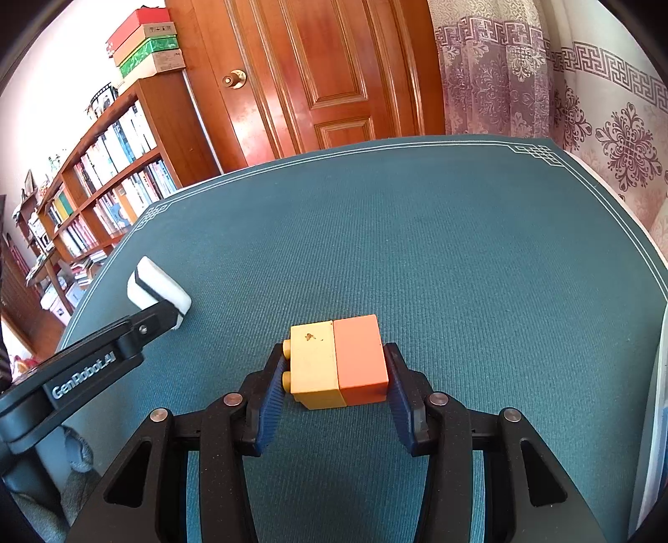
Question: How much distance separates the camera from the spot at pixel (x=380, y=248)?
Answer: ~18.2 cm.

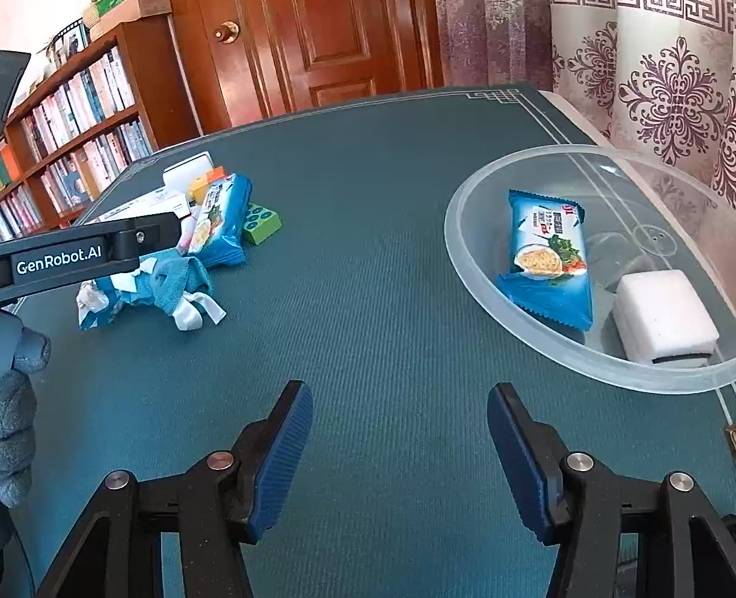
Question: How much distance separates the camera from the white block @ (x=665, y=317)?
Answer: ~13.5 cm.

